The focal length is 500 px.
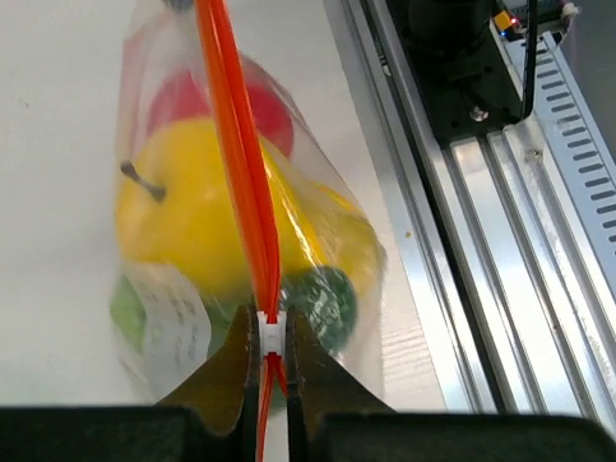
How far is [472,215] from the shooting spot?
1.263 ft

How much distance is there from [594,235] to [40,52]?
0.518 m

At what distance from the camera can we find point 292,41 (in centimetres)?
45.6

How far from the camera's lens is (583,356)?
34.4 centimetres

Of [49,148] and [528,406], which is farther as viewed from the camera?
[49,148]

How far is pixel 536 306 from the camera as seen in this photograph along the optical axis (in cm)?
35.8

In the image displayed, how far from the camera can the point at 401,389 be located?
13.72 inches

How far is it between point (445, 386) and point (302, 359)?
0.277m

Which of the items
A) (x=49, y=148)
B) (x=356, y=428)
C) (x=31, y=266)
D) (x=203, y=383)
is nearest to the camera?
(x=356, y=428)

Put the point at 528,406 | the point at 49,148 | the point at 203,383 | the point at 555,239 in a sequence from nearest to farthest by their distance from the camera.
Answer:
the point at 203,383, the point at 528,406, the point at 555,239, the point at 49,148

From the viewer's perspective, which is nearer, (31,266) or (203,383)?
(203,383)

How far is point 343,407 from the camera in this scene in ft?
0.251

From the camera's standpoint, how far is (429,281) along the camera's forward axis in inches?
14.70

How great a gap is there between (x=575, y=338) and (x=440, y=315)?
92mm

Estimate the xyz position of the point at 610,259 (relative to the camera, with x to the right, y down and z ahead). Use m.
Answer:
(0.217, 0.021, 0.363)

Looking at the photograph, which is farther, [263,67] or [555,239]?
[263,67]

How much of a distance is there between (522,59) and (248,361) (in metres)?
0.410

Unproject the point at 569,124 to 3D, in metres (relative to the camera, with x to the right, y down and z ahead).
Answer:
(0.204, -0.083, 0.400)

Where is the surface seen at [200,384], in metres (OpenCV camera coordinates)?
(-0.019, 0.027, 0.086)

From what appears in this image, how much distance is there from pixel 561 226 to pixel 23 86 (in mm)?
492

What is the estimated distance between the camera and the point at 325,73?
0.441m

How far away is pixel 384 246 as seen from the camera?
385 mm

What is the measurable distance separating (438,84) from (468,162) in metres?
0.068
